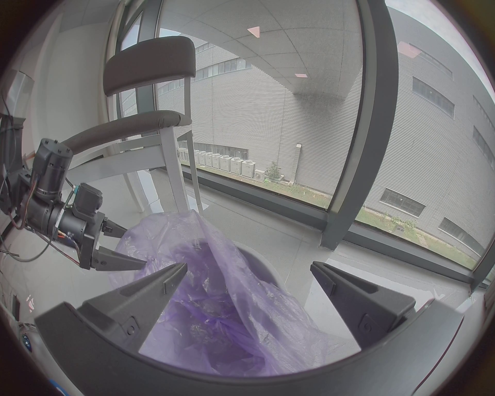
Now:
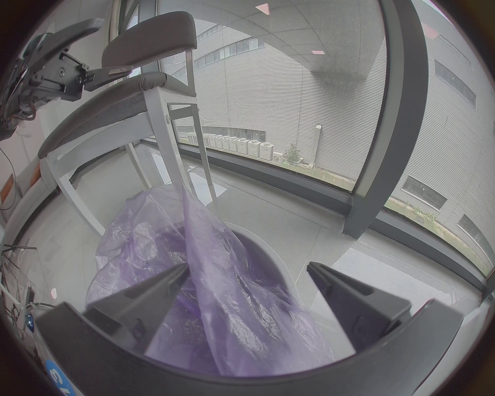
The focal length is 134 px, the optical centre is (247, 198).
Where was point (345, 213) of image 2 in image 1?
[322, 228]
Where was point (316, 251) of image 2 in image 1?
[298, 262]
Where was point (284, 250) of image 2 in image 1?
[270, 263]
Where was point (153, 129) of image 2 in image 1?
[165, 161]
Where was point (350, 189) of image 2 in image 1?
[326, 207]
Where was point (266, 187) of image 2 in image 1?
[251, 206]
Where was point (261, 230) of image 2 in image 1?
[248, 246]
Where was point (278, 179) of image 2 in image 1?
[262, 200]
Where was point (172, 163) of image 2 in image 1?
[178, 190]
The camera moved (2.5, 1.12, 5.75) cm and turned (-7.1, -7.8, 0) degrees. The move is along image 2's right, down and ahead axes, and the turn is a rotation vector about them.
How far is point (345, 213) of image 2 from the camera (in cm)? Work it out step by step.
Match in image 1: (322, 228)
Lens distortion: too large to triangulate
Depth ≈ 44.5 cm
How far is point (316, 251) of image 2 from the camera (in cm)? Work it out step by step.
Match in image 1: (298, 262)
Lens distortion: too large to triangulate
Depth ≈ 37.2 cm
